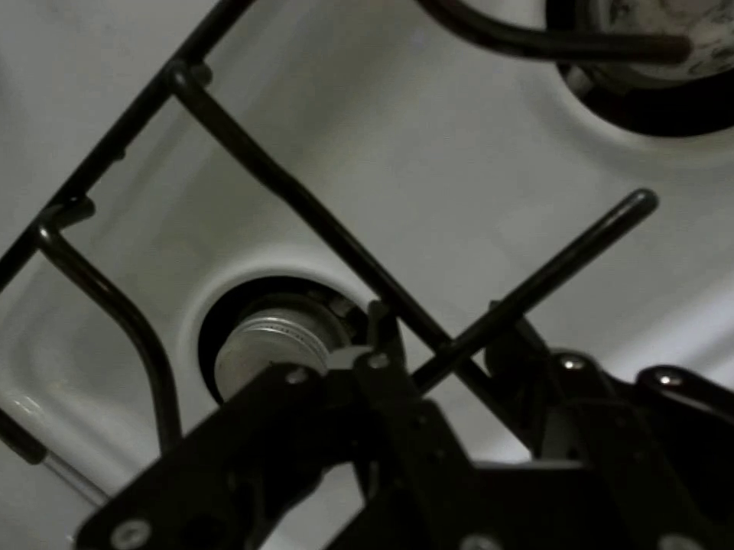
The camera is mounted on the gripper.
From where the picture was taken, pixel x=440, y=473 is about 8.4 cm away.
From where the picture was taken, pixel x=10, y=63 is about 21.8 cm away.
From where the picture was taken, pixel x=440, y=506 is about 7.6 cm away.
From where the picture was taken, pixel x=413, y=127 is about 23.1 cm away.
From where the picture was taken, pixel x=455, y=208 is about 24.2 cm away.
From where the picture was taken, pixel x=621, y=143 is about 22.4 cm away.
